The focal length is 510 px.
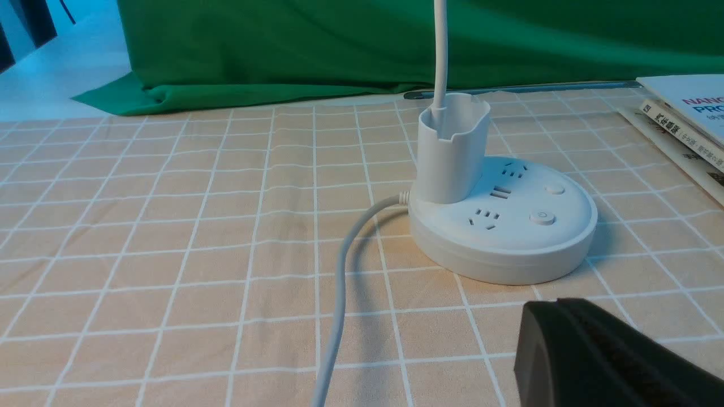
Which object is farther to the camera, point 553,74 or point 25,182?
point 553,74

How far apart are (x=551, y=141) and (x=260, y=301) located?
1.168 ft

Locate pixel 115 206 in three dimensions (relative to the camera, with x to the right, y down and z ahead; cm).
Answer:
(-22.8, -0.3, 47.1)

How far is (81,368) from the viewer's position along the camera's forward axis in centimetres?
31.8

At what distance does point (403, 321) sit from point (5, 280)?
0.303m

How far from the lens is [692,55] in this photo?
0.628 metres

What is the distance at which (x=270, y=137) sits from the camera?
1.910 feet

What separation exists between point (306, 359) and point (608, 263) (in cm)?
23.3

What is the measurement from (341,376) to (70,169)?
39.2cm

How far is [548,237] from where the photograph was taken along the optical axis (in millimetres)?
346

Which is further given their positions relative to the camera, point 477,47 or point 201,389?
point 477,47

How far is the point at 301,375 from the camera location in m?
0.309

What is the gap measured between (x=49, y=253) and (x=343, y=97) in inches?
15.41

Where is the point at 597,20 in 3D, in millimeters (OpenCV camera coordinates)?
(274, -223, 604)

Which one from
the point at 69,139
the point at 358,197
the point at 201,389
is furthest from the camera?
the point at 69,139

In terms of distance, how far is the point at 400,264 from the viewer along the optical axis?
39.1 cm

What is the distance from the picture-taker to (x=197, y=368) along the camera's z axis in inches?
12.43

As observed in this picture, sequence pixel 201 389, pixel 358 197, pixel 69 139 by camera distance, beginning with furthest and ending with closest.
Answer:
1. pixel 69 139
2. pixel 358 197
3. pixel 201 389

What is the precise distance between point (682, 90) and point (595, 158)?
0.334 ft

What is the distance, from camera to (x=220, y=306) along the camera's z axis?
36.0 centimetres

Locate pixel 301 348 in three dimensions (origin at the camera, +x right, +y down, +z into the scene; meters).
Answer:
(-0.040, 0.089, 0.327)

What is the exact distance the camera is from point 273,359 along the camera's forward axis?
1.049 feet

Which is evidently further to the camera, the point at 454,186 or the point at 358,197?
the point at 358,197
